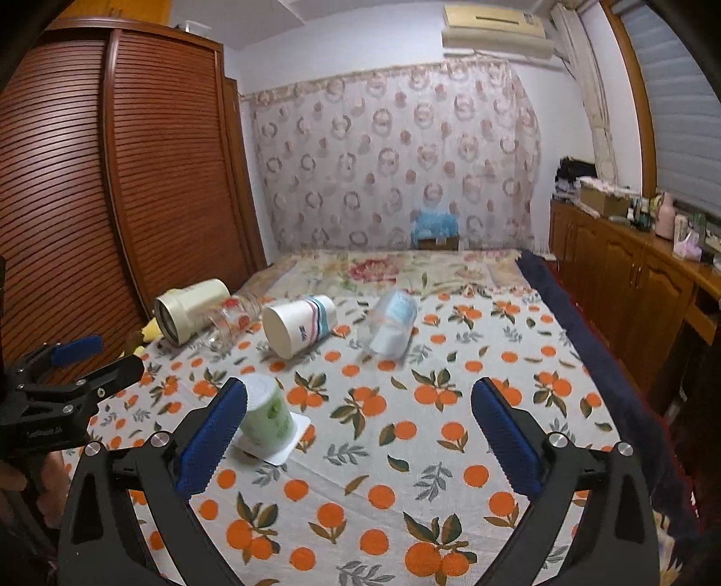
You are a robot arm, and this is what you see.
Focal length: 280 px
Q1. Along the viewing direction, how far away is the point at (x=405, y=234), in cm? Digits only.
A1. 217.3

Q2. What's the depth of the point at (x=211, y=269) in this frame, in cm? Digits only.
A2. 115.4

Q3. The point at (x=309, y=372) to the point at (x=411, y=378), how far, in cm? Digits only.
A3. 11.9

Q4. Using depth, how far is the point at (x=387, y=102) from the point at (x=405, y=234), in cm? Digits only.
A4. 109.0

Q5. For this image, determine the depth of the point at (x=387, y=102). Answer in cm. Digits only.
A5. 170.0

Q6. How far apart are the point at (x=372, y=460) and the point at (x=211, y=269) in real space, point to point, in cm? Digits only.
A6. 121.4

